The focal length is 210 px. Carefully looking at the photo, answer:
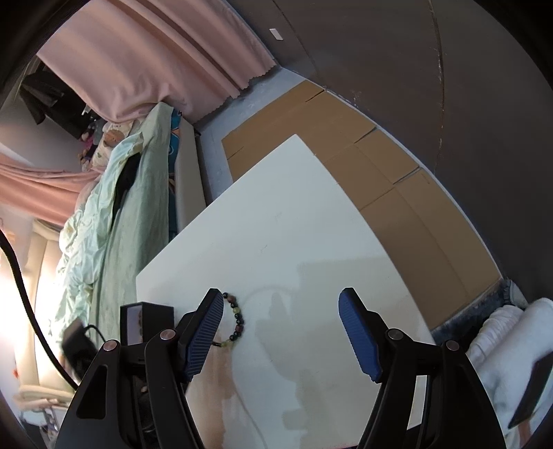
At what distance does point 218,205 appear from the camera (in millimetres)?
313

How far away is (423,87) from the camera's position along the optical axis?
31.8 cm

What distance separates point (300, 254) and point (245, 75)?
61.80 inches

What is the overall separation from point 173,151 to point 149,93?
0.672 m

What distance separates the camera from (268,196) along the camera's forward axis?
263 millimetres

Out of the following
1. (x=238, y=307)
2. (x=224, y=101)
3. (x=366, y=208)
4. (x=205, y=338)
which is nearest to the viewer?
(x=205, y=338)

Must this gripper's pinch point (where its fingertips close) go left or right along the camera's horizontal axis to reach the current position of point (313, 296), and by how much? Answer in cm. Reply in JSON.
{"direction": "right", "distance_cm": 3.1}

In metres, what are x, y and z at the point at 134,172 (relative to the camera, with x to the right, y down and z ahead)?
(-0.573, -0.257, 0.669)

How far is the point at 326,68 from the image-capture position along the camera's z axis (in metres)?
0.713

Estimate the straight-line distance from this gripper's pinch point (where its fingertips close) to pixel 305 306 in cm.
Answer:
7.7

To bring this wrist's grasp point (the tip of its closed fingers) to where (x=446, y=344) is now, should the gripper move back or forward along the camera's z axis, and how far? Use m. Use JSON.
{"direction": "back", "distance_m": 0.070}

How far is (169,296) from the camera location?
1.028 ft

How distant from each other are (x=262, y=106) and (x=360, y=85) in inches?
29.50

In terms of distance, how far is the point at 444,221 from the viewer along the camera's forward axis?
49.2 cm

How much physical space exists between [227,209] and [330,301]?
7.59 inches

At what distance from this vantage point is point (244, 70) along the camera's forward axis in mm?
1164

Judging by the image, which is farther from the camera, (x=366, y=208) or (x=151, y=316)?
(x=366, y=208)

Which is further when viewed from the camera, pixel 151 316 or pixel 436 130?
pixel 436 130

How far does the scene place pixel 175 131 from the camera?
103.1cm

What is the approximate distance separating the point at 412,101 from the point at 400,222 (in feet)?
1.180

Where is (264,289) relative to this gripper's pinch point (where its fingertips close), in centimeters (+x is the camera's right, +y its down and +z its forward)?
(-1.8, 2.0, 9.7)

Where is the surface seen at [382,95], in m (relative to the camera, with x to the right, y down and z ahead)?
(0.333, -0.462, 0.517)

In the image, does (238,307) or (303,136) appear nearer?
(238,307)

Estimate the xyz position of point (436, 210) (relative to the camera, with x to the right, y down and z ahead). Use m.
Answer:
(0.471, -0.081, 0.514)

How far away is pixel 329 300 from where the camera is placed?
7.32 inches

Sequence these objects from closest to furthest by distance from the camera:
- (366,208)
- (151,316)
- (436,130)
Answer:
(151,316) → (436,130) → (366,208)

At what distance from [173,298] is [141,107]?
147.2 centimetres
